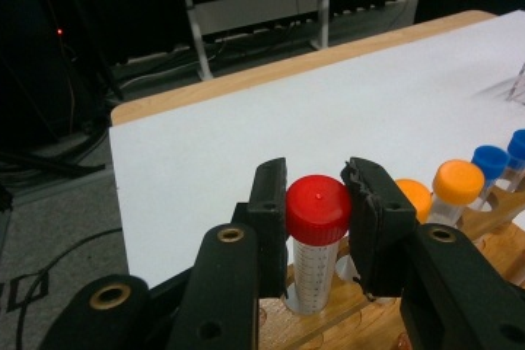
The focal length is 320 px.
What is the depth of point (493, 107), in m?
0.408
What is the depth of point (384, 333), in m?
0.210
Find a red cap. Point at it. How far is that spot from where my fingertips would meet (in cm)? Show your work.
Where the fingertips would meet: at (314, 196), depth: about 11.4 cm
Red cap: at (318, 210), depth: about 9.0 cm
Ahead = object depth - fingertip depth = 9.0 - 11.4 = -2.4 cm
Right of the fingertips: about -0.1 cm
Down from the fingertips: about 0.3 cm
Distance = sqrt(ahead^2 + right^2 + down^2) = sqrt((-2.4)^2 + (-0.1)^2 + 0.3^2) = 2.4 cm
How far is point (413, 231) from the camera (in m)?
0.074
